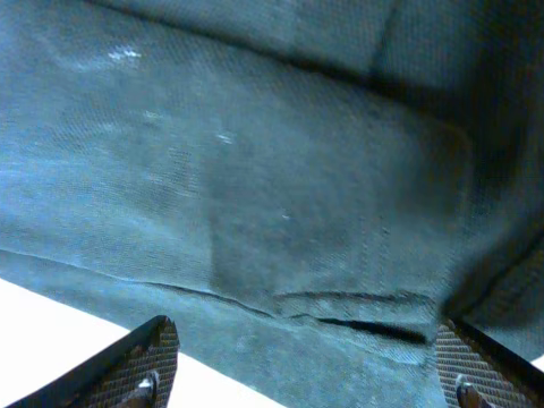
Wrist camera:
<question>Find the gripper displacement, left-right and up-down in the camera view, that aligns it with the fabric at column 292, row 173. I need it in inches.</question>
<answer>0.1 inches left / 1.7 inches up</answer>
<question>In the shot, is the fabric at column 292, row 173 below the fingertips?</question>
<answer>no</answer>
